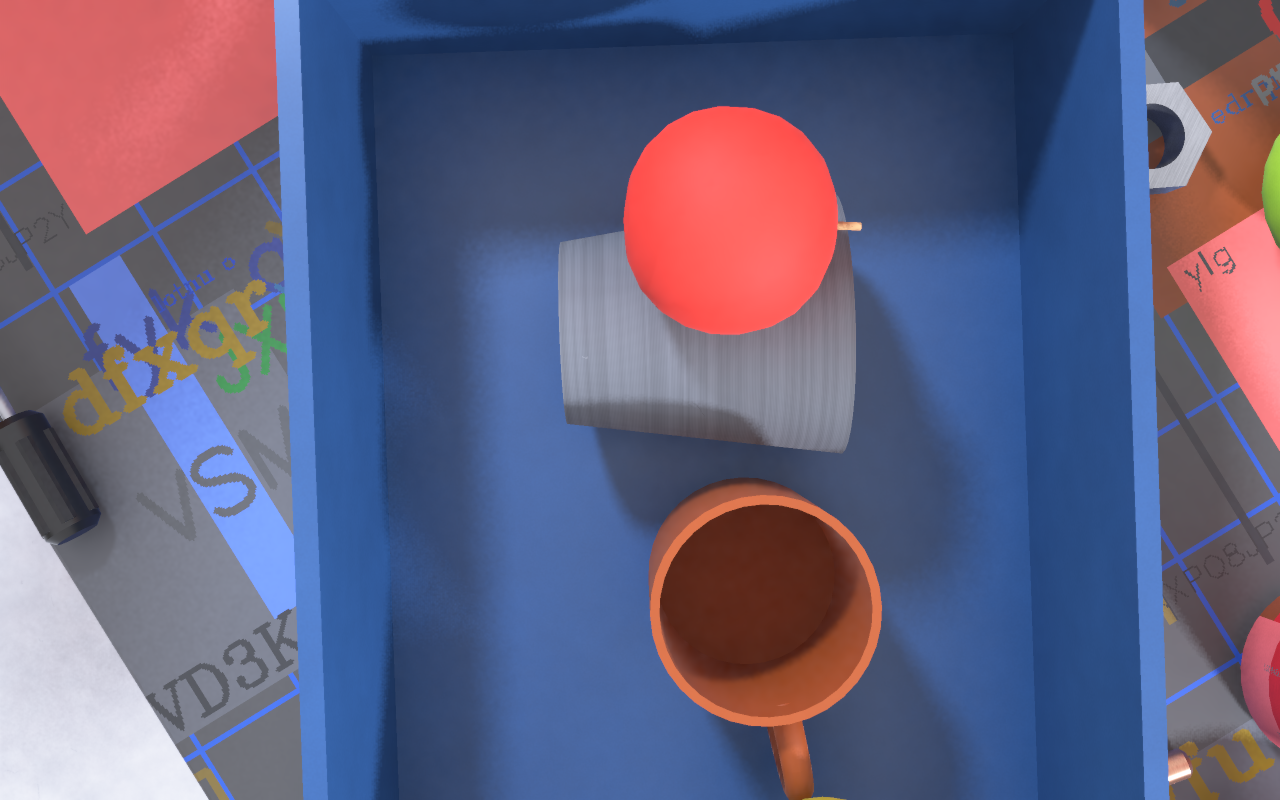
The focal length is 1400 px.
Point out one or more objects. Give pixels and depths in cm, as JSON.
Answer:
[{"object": "screwdriver", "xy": [44, 476], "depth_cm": 51.7}, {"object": "cup", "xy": [700, 370], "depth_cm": 45.6}]

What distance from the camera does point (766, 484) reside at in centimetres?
50.1

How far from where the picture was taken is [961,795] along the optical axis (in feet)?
1.764

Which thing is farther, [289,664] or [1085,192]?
[289,664]

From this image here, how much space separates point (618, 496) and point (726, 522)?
4.2cm

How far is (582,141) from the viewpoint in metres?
0.536

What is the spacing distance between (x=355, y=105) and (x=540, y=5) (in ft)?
0.256

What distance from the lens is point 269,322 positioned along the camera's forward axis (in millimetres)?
540

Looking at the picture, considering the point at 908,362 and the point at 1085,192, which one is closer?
the point at 1085,192

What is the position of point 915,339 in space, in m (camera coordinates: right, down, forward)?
(0.106, -0.023, 0.537)

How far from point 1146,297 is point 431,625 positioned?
11.23 inches

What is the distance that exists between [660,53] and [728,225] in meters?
0.170

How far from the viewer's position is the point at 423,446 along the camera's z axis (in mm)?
537

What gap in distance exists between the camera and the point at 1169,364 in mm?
540

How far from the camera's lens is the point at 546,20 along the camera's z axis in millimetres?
494

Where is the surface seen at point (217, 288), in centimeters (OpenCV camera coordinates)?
(-16.3, -4.3, 54.0)

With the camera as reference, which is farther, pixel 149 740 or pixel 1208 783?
pixel 149 740

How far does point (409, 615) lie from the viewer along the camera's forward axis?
53.7 centimetres
